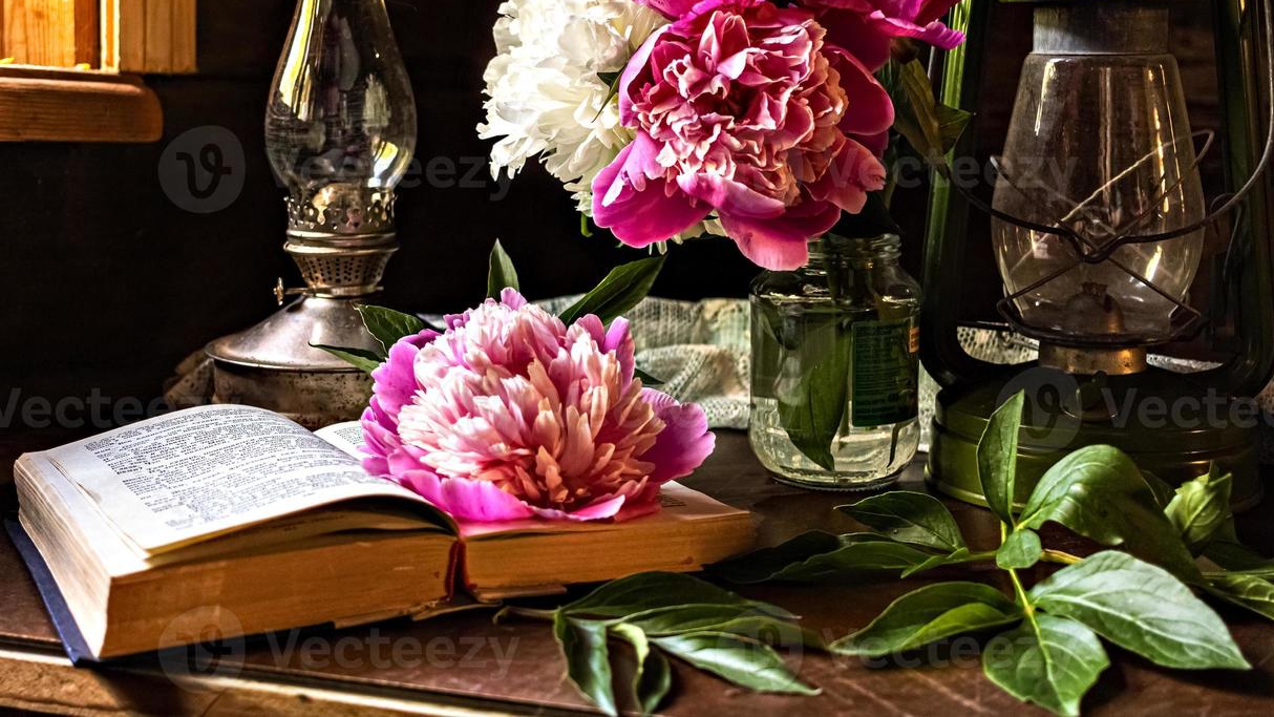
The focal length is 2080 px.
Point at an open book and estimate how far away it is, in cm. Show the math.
Position in the image: (299, 535)
Endpoints: (21, 523), (750, 547)
Size in the image = √((750 − 21)² + (547 − 523)²) = 729 px
Physical size ≈ 24.2 cm
Distance from the camera = focal length × physical size / size in the image = 2080 × 24.2 / 729 = 69.0 cm
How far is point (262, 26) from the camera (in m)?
1.158
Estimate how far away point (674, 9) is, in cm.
73.1
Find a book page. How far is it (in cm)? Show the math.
Position in the image: (213, 473)
Endpoints: (43, 455), (420, 498)
Size in the image = √((420 − 43)² + (498 − 455)²) = 379 px
Physical size ≈ 13.1 cm
Distance from the camera = focal length × physical size / size in the image = 2080 × 13.1 / 379 = 71.9 cm
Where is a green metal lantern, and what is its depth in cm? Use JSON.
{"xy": [1106, 193], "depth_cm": 80.6}
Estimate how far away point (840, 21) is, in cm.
74.6
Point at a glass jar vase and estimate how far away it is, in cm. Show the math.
Position in the image: (834, 365)
Endpoints: (826, 486), (844, 238)
Size in the image = √((844 − 826)² + (486 − 238)²) = 249 px
Physical size ≈ 9.7 cm
Distance from the camera = focal length × physical size / size in the image = 2080 × 9.7 / 249 = 81.0 cm
